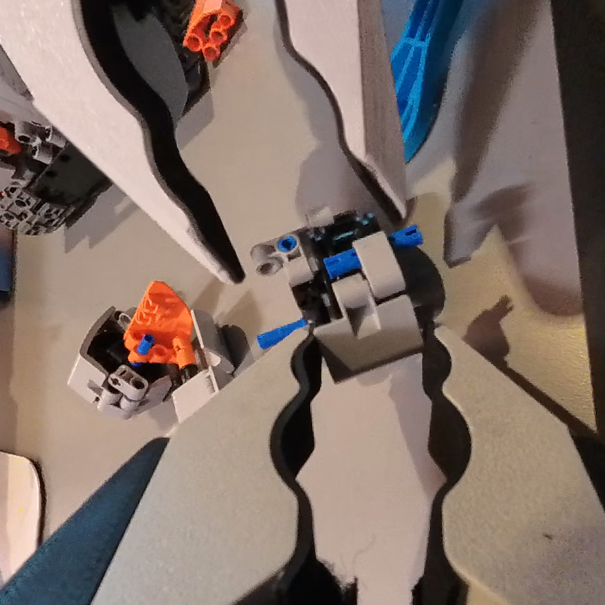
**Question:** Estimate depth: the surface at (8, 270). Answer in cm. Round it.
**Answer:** 43 cm

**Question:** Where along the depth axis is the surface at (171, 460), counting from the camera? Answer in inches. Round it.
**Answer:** 4 in

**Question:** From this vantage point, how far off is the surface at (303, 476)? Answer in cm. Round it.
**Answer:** 19 cm

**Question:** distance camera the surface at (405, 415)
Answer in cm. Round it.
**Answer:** 17 cm

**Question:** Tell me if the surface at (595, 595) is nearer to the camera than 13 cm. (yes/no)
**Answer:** yes

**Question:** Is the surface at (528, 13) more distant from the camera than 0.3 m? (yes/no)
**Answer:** no

